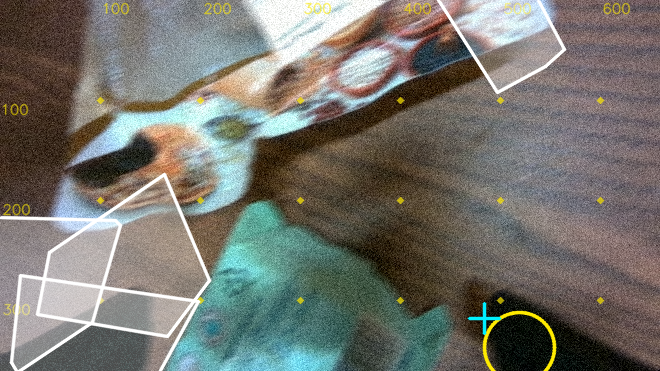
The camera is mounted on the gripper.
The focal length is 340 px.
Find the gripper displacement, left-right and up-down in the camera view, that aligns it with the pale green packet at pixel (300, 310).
0.8 cm to the left and 0.8 cm down.
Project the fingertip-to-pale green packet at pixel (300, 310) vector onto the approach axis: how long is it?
Close to 0.6 cm.
